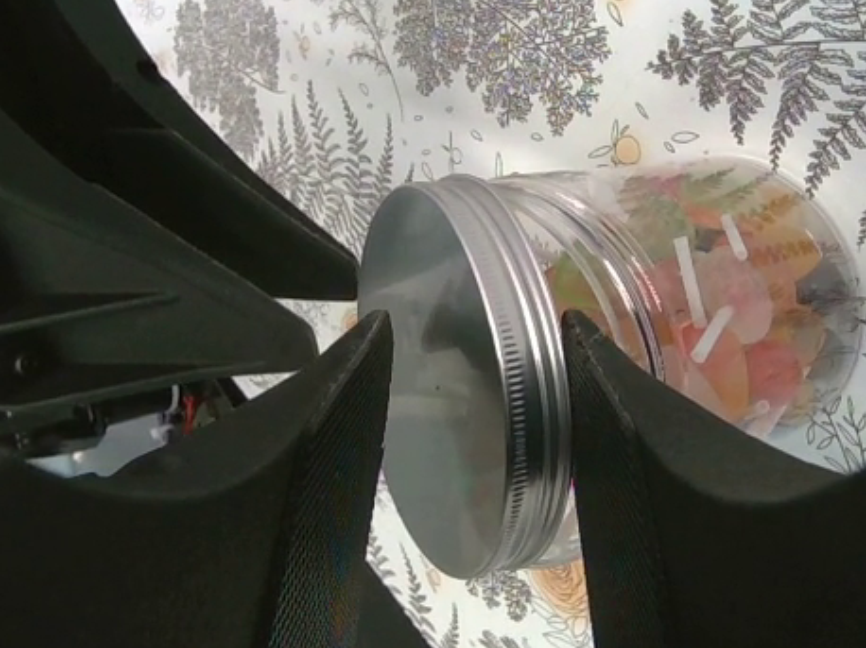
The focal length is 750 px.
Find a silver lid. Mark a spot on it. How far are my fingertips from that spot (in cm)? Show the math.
Where the fingertips would meet: at (474, 326), depth ≈ 14.9 cm
Silver lid: at (477, 463), depth ≈ 13.8 cm
Ahead = object depth − fingertip depth = 13.8 − 14.9 = -1.1 cm
Right of the fingertips ≈ 0.1 cm
Down from the fingertips ≈ 2.4 cm
Total distance = √(ahead² + right² + down²) = √((-1.1)² + 0.1² + 2.4²) = 2.6 cm
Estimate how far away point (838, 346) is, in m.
0.188
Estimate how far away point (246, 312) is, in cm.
17.2
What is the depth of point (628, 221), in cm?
15.8
